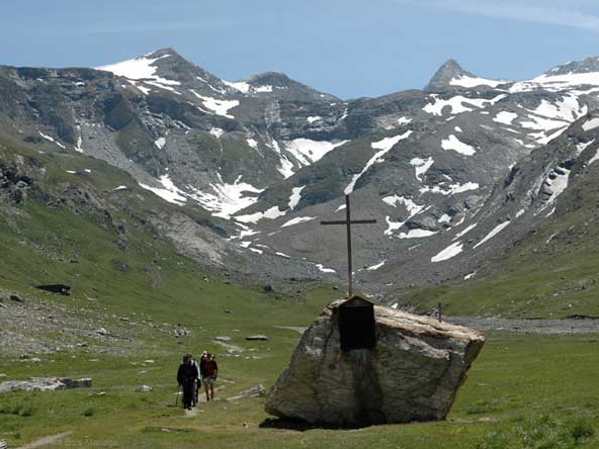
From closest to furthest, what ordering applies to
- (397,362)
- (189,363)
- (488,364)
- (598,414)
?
(598,414)
(397,362)
(189,363)
(488,364)

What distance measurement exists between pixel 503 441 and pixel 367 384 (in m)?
12.3

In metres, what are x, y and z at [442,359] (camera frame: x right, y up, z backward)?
(7.05, -6.66, -39.49)

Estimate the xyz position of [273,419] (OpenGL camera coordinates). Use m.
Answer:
(-1.33, -10.05, -41.59)

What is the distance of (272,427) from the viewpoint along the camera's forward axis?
39.4 m

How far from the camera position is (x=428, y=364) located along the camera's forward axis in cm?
3947

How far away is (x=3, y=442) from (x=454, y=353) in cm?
2141

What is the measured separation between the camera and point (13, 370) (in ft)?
246

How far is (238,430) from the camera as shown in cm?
3828

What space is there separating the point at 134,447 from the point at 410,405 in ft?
46.2

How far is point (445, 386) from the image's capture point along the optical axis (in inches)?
1551

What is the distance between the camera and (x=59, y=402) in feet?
154

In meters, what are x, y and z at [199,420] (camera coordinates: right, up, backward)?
(-5.17, -10.18, -42.00)

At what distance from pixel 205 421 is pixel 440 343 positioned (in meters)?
12.7

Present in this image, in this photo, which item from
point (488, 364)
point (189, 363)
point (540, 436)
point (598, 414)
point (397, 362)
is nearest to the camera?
point (540, 436)

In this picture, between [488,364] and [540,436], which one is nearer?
[540,436]

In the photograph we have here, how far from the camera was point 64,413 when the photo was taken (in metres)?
43.2

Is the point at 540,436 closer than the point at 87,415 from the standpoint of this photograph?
Yes

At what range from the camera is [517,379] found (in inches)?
2222

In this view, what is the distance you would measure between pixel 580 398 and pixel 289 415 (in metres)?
15.0

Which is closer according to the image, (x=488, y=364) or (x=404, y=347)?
(x=404, y=347)

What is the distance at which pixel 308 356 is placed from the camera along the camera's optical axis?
40.7 metres

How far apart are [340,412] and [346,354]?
9.57 feet
